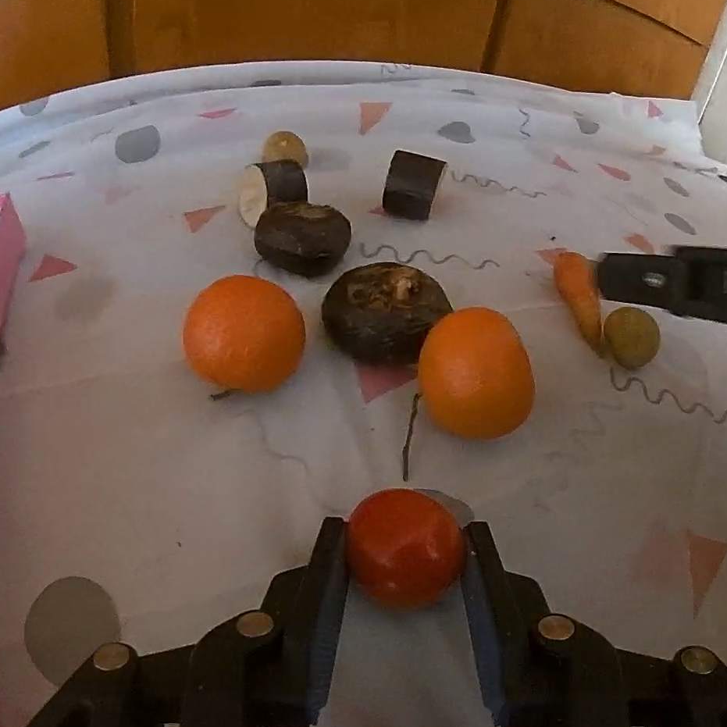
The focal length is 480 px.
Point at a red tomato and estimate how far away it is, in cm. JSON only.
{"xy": [404, 541], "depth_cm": 10.6}
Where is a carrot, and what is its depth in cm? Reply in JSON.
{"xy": [572, 270], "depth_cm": 21.4}
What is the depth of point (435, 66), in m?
0.414
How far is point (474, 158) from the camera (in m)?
0.310
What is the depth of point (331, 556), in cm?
9.9
